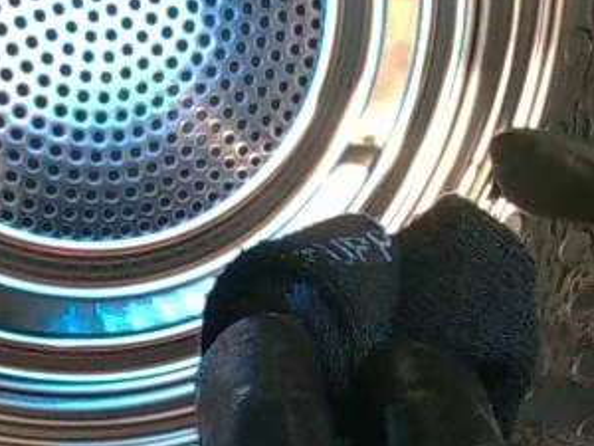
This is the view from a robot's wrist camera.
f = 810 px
### What's the depth to the dark knitted garment @ (466,282) in cm? A rough figure will do. Digits only.
10

### farther from camera: the perforated steel drum @ (72,36) or point (262,320)?
perforated steel drum @ (72,36)

### how far the perforated steel drum @ (72,36) from the dark knitted garment @ (466,282)
In cm, please. A rough figure will do. Digits only.
46

### what depth is point (20,84) at
In cm, please. A rough figure will do. Digits only.
51

### Estimate how far from the lens point (474,64) is. In cm, please. A rough figure will do. Digits only.
54

### Can you tell me whether point (16,357) or point (214,221) is closer to the camera?
point (16,357)

### Point (248,306) is how far from the camera in cm? A rough figure will do. Digits only.
9

### How far is it from point (262,320) over to point (474,64) in cm? A rough figure will do. Digits only.
49

